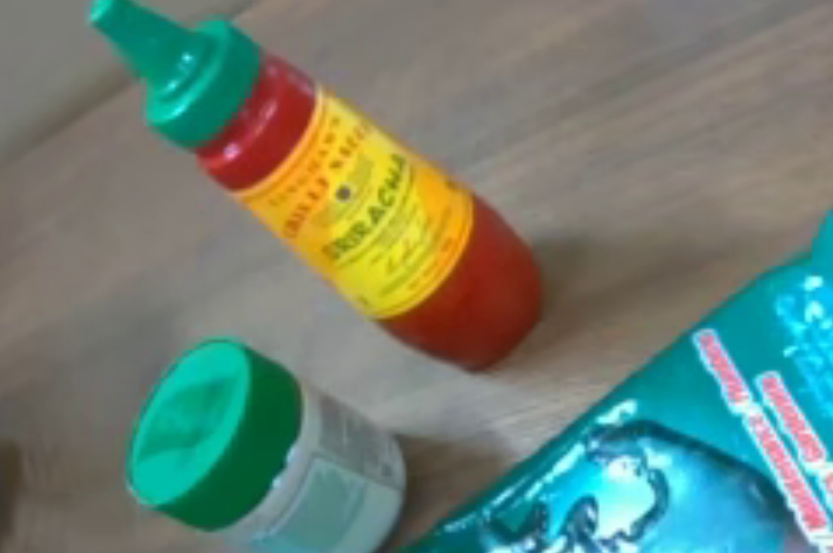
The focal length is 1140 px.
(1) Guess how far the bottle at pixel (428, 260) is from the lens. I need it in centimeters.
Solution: 39.3
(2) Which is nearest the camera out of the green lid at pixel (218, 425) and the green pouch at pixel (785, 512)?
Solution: green pouch
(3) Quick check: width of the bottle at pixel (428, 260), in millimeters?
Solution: 47
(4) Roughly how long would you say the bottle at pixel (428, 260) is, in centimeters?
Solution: 17.9
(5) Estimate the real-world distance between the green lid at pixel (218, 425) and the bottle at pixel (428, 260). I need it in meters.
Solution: 0.090
